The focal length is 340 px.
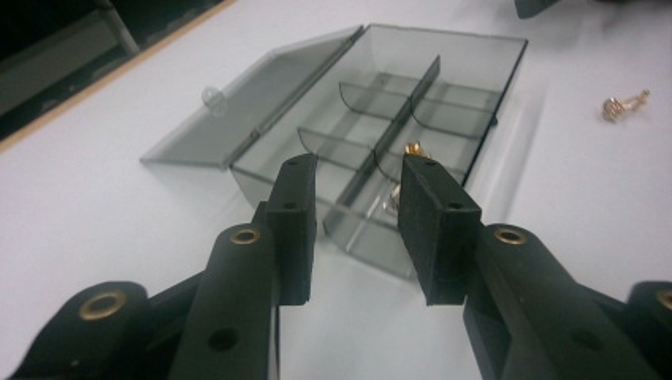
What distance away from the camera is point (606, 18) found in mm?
320

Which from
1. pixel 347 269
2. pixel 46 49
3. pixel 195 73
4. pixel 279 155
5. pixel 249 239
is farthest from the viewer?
pixel 46 49

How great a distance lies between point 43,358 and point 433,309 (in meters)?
0.156

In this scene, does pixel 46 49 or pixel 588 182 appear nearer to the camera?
pixel 588 182

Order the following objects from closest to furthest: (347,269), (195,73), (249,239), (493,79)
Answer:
(249,239)
(347,269)
(493,79)
(195,73)

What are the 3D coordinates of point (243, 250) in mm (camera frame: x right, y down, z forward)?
(-18, 12, 68)

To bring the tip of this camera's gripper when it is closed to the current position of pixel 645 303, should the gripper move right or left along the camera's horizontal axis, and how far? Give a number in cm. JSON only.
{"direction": "right", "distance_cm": 4.0}

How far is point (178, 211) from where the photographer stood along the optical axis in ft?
0.790

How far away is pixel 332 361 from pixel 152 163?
21.8 centimetres

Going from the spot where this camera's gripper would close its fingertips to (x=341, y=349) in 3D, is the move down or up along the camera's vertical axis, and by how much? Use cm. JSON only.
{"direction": "down", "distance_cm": 7.0}

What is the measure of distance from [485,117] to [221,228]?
0.189 metres

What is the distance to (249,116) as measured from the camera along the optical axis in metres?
0.304

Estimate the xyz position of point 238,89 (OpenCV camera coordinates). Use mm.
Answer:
(-95, -98, 337)

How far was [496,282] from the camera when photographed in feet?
0.214

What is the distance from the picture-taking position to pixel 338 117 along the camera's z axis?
0.276 metres

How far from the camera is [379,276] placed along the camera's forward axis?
185 millimetres

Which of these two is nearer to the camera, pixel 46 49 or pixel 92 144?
pixel 92 144

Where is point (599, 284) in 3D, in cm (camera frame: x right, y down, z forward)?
(12.8, 4.6, 16.4)

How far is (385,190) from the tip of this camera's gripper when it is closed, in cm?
11.1

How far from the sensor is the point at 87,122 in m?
0.342

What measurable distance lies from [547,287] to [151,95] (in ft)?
1.288

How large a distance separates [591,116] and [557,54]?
0.086m

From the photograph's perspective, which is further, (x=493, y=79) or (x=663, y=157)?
(x=493, y=79)

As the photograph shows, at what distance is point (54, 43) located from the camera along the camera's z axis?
1.437 m

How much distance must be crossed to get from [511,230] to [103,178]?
306 mm

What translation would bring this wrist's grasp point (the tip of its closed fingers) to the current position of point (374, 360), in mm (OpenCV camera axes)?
(8, 72, 45)

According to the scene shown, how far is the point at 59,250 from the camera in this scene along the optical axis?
233mm
